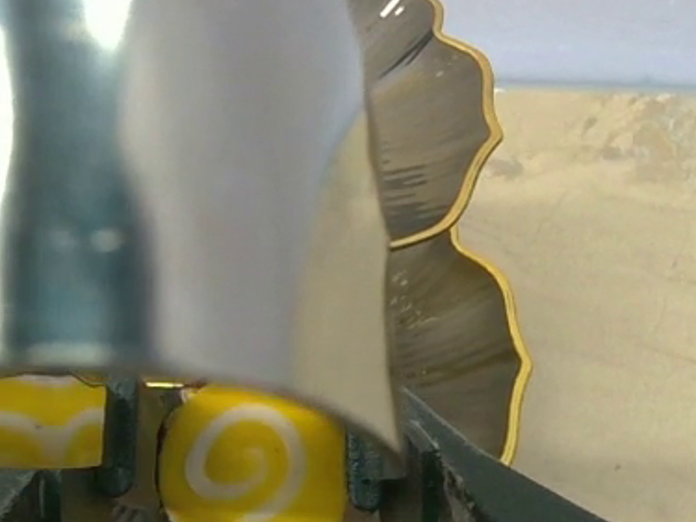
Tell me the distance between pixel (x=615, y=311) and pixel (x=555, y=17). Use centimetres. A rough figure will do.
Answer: That's roughly 20cm.
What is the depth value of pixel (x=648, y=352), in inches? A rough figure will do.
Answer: It's 13in away.
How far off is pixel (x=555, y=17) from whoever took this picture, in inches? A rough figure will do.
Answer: I'd say 19in.
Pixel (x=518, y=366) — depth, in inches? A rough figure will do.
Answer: Approximately 11in.
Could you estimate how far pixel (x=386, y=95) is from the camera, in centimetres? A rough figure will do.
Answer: Around 24cm.
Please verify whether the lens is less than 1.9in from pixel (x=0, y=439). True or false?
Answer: false
